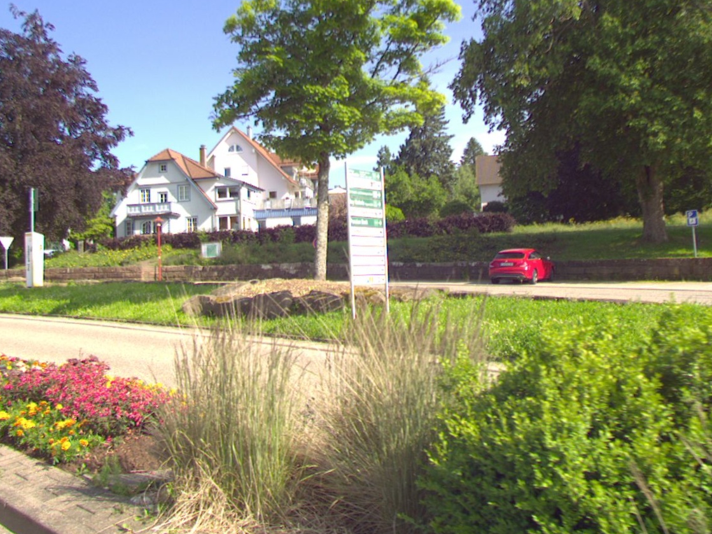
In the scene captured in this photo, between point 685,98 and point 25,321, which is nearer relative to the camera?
point 25,321

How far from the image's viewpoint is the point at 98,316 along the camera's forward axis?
14.6 m

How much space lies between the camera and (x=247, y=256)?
36488mm

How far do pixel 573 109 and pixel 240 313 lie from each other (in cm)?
2297

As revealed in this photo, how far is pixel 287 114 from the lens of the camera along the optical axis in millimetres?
13726

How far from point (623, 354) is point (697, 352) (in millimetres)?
756

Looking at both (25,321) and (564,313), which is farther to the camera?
(25,321)

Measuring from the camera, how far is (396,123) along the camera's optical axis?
15336 mm

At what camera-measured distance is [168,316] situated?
13.2 m

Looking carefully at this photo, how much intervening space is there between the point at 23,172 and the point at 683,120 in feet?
120

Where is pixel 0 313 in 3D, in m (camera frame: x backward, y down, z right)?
(-16.83, 1.22, -9.61)

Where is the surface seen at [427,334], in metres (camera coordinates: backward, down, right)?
(-9.43, 0.96, 1.03)

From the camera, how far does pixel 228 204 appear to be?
54624mm

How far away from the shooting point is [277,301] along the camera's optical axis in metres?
12.0

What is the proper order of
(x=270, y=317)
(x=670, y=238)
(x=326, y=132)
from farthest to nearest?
(x=670, y=238)
(x=326, y=132)
(x=270, y=317)

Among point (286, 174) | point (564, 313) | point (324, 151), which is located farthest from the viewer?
point (286, 174)

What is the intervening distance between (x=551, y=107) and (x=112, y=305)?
23.7m

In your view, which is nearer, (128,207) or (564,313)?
(564,313)

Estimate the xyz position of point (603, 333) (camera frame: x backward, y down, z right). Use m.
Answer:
(-8.40, 0.83, 3.19)

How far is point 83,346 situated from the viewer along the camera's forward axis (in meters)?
10.7

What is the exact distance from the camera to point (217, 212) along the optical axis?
54744mm

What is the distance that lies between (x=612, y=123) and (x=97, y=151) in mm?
35506

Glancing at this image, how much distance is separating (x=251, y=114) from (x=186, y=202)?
4233 centimetres
